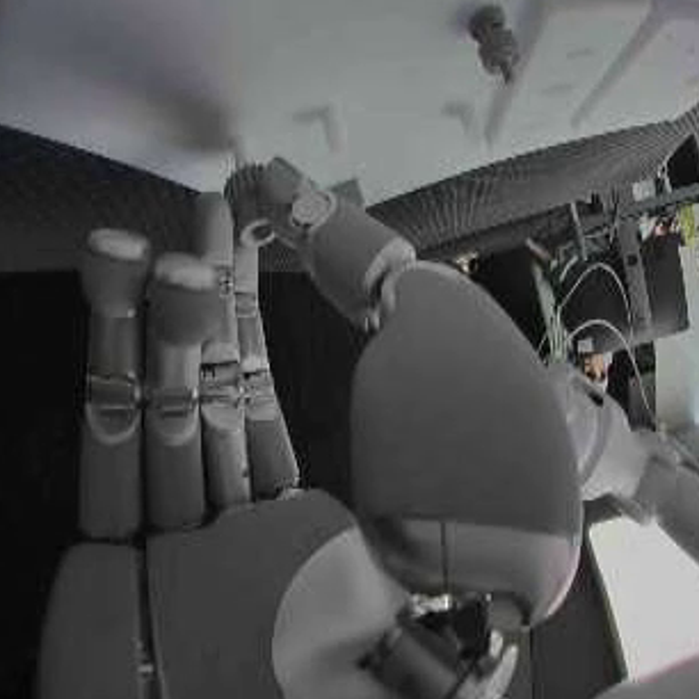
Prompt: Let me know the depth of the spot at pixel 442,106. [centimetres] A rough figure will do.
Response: ~13 cm

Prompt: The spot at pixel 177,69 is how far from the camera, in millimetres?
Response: ~66 mm

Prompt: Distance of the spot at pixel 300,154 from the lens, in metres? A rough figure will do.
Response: ~0.14 m

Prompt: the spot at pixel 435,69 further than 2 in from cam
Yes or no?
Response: yes

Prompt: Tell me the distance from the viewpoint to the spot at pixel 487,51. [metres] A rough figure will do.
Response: ~0.08 m

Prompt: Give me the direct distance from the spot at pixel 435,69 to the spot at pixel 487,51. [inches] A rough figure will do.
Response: ~1 in

